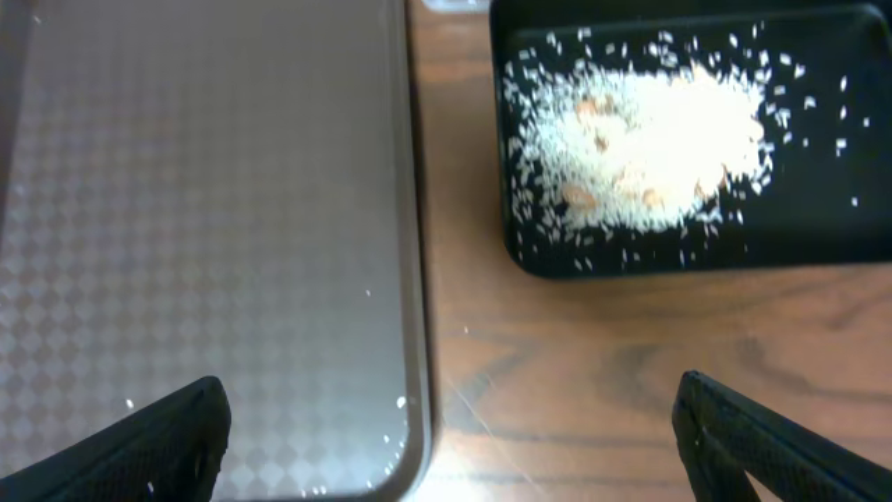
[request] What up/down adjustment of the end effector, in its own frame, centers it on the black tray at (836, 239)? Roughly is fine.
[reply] Down by 3cm.
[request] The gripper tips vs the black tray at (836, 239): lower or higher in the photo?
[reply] Lower.
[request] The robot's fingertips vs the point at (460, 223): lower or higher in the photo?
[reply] Lower.
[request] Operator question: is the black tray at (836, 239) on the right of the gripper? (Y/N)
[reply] Y.
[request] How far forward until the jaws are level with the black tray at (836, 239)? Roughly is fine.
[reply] 17cm.
